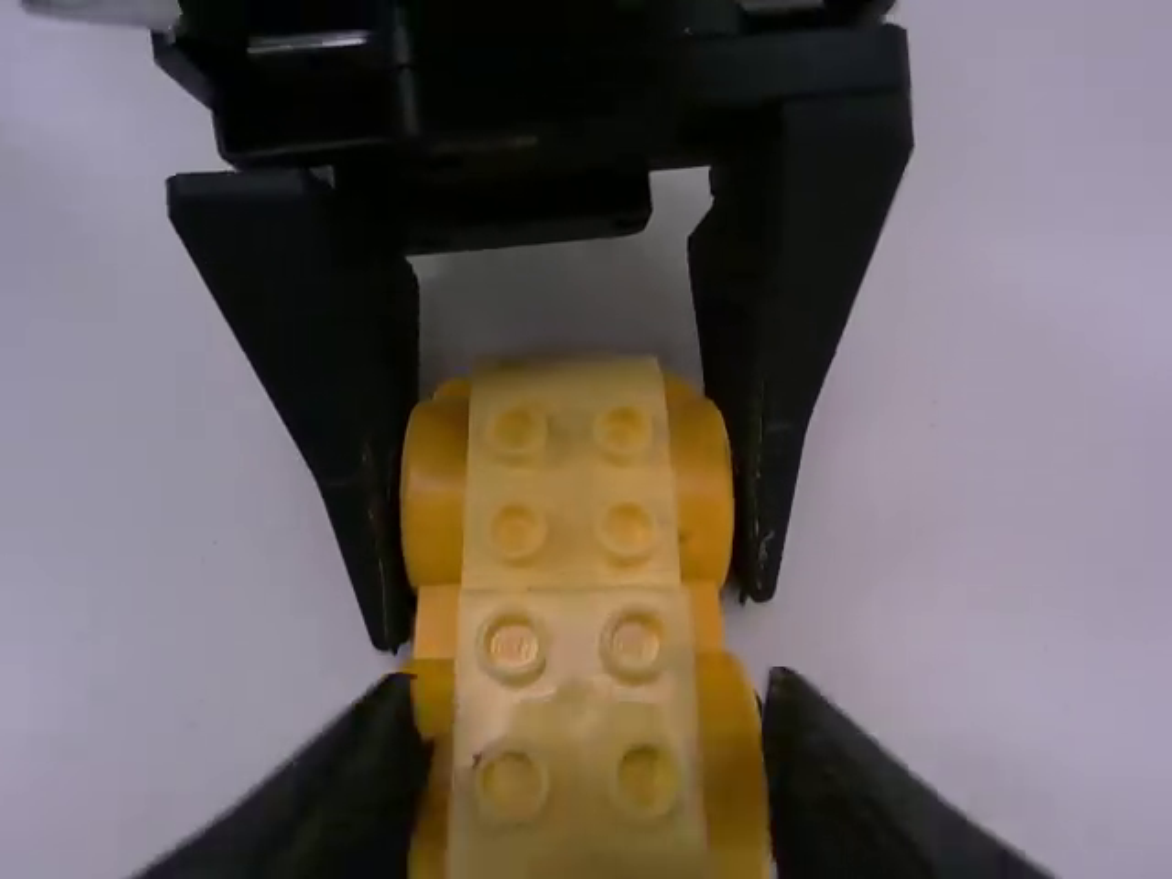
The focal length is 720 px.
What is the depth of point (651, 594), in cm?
10.2
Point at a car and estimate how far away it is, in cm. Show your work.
Pixel: (572, 480)
Endpoints: (416, 622), (721, 617)
Apparent size = sqrt((721 - 416)^2 + (622 - 617)^2) = 305 px
Actual size: about 4.9 cm
Depth = focal length * actual size / apparent size = 720 * 4.9 / 305 = 11.6 cm
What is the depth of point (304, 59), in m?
0.09
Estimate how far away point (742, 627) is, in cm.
13.9
